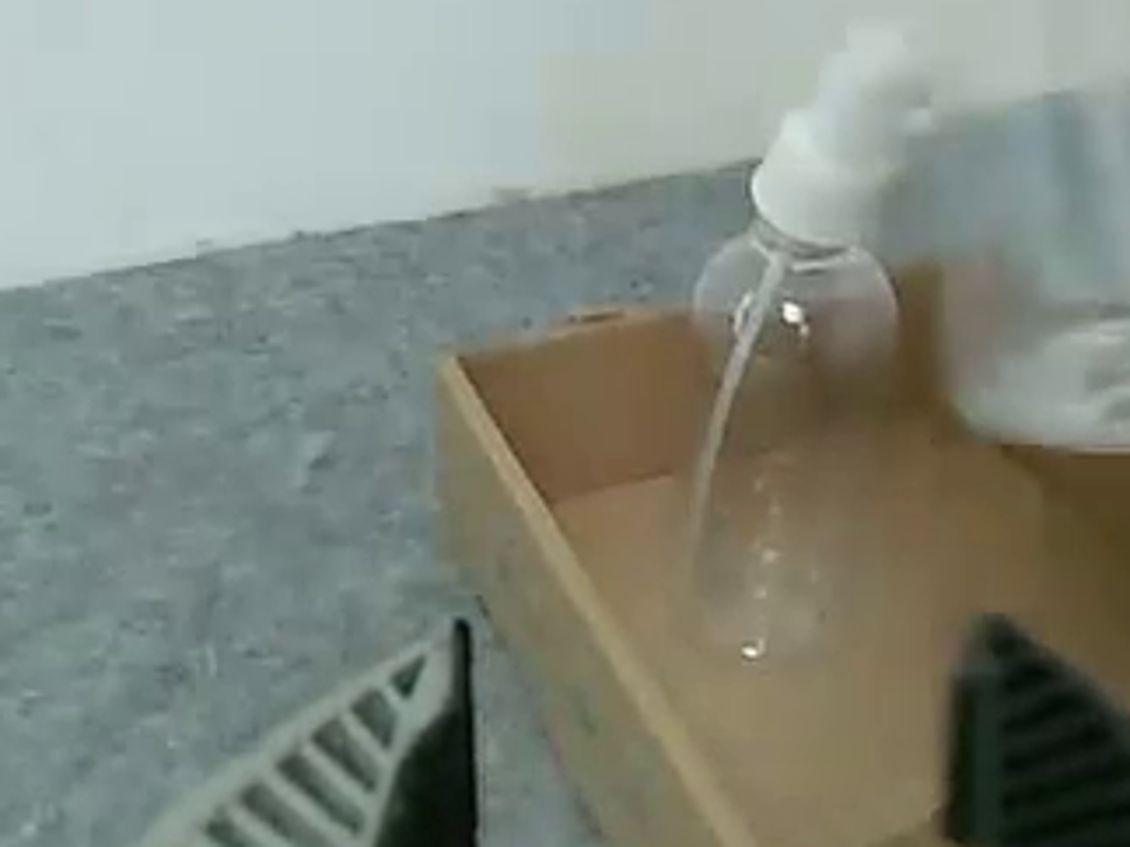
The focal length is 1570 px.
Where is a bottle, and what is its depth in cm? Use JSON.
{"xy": [795, 302], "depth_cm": 30.5}
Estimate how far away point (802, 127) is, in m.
0.282
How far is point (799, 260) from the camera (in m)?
0.299
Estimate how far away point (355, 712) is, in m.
0.110
